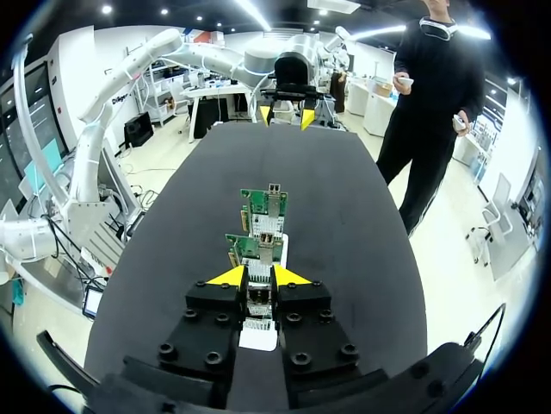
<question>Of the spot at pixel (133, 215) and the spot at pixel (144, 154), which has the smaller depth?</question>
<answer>The spot at pixel (133, 215).</answer>
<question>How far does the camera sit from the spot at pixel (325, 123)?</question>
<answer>2.43 meters.</answer>
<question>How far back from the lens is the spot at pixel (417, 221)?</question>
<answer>0.83 meters.</answer>
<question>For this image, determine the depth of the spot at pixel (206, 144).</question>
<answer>0.67 meters.</answer>
